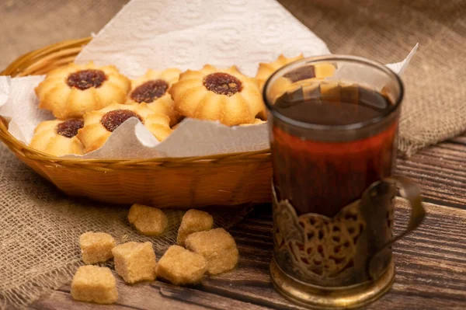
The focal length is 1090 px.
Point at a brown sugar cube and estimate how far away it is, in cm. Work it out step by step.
Position in the image: (214, 249)
Edges: (191, 234), (235, 263)
Span in pixels = √((235 - 191)² + (263 - 234)²) = 53 px
Actual span ≈ 2.8 cm
Distance = focal length × actual span / span in pixels = 1090 × 2.8 / 53 = 57.6 cm
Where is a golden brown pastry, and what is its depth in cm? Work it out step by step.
Position in the image: (218, 95)
Edges: (170, 88), (263, 103)
Span in pixels = √((263 - 170)² + (103 - 88)²) = 94 px
Actual span ≈ 5.4 cm
Distance = focal length × actual span / span in pixels = 1090 × 5.4 / 94 = 62.6 cm
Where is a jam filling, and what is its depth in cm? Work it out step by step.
Position in the image: (117, 118)
Edges: (100, 123), (137, 113)
Span in pixels = √((137 - 100)² + (123 - 113)²) = 38 px
Actual span ≈ 2.1 cm
Distance = focal length × actual span / span in pixels = 1090 × 2.1 / 38 = 60.2 cm
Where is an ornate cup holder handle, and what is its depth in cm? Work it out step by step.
Position in the image: (414, 217)
Edges: (374, 278), (414, 183)
Span in pixels = √((414 - 374)² + (278 - 183)²) = 103 px
Actual span ≈ 4.9 cm
Distance = focal length × actual span / span in pixels = 1090 × 4.9 / 103 = 51.9 cm
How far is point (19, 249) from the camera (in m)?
0.590
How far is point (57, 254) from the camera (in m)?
0.586
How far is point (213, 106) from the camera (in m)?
0.610
